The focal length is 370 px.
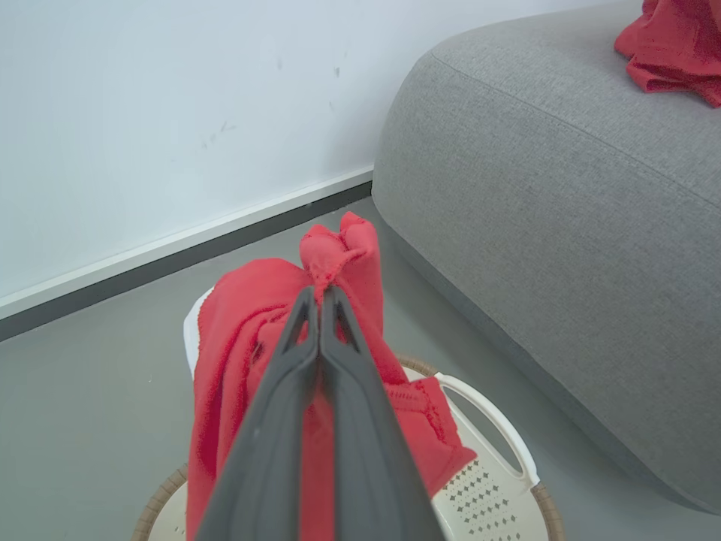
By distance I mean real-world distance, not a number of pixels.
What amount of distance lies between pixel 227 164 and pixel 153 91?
13.1cm

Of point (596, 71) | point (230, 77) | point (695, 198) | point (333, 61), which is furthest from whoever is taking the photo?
point (333, 61)

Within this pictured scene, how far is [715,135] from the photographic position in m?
0.30

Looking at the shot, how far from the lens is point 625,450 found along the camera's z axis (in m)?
0.37

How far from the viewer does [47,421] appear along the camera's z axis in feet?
1.24

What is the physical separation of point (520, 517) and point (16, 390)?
1.894 ft

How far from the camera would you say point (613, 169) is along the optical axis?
31.3cm

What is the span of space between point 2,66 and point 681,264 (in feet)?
1.95

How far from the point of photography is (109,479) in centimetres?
35.2

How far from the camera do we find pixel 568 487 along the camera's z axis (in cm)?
43.2

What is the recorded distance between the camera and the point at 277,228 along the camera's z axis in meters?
0.62

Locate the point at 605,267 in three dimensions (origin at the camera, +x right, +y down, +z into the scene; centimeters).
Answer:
(20.5, -0.3, 32.3)

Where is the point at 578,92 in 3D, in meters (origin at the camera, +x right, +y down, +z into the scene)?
(0.192, -0.157, 0.341)

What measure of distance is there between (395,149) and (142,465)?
1.564ft

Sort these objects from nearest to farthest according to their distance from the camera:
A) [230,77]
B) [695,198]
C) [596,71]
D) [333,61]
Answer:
1. [695,198]
2. [596,71]
3. [230,77]
4. [333,61]

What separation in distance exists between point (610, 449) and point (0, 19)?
71.2cm

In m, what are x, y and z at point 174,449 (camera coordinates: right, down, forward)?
(-0.214, 0.208, 0.385)

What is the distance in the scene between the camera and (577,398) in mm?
385

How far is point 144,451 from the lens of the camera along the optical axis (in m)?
0.38

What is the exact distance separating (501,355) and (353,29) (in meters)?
0.49

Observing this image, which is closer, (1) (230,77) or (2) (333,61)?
(1) (230,77)

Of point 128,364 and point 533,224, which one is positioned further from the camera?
point 128,364
